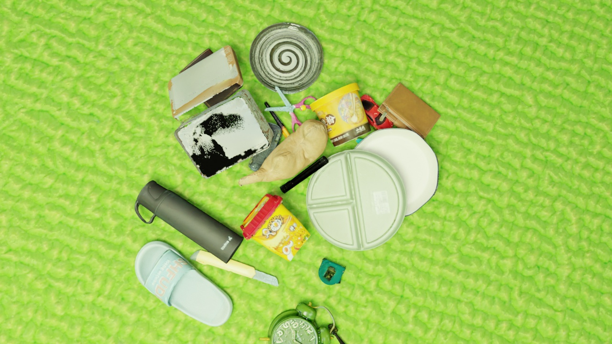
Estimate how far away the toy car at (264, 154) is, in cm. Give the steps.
Edge pixels: (277, 125), (254, 171)
True span across the view ≈ 12.0 cm
Span in the image = √((277 - 254)² + (171 - 125)²) = 51 px
Focal length ≈ 440 px
Distance = focal length · true span / span in the image = 440 · 12.0 / 51 = 103.5 cm
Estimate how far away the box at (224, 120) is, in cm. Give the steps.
Edge pixels: (189, 63), (238, 163)
True span across the view ≈ 24.2 cm
Span in the image = √((238 - 189)² + (163 - 63)²) = 111 px
Distance = focal length · true span / span in the image = 440 · 24.2 / 111 = 95.9 cm
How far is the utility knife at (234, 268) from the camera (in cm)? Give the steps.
Edge pixels: (192, 254), (278, 281)
True span across the view ≈ 20.2 cm
Span in the image = √((278 - 192)² + (281 - 254)²) = 90 px
Distance = focal length · true span / span in the image = 440 · 20.2 / 90 = 98.8 cm
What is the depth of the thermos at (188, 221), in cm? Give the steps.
Edge pixels: (138, 195), (235, 251)
True span across the view ≈ 24.8 cm
Span in the image = √((235 - 138)² + (251 - 195)²) = 112 px
Distance = focal length · true span / span in the image = 440 · 24.8 / 112 = 97.4 cm
